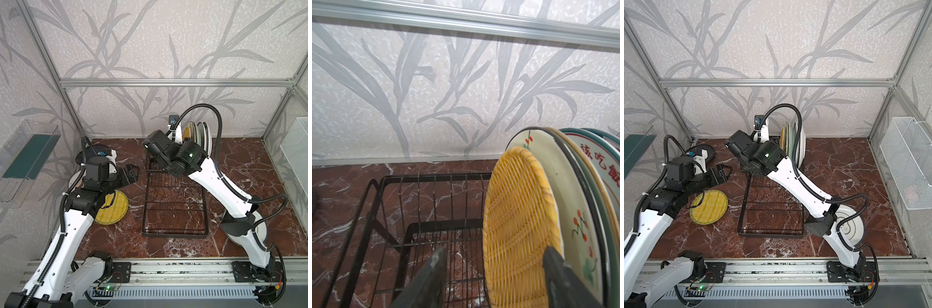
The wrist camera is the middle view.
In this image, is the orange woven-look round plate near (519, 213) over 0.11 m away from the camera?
yes
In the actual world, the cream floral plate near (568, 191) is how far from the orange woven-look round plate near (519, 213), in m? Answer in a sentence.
As the crow flies, the cream floral plate near (568, 191) to the orange woven-look round plate near (519, 213) is 0.068 m.
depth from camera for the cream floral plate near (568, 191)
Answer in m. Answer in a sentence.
Seen from the camera, the cream floral plate near (568, 191) lies at a depth of 0.114 m.
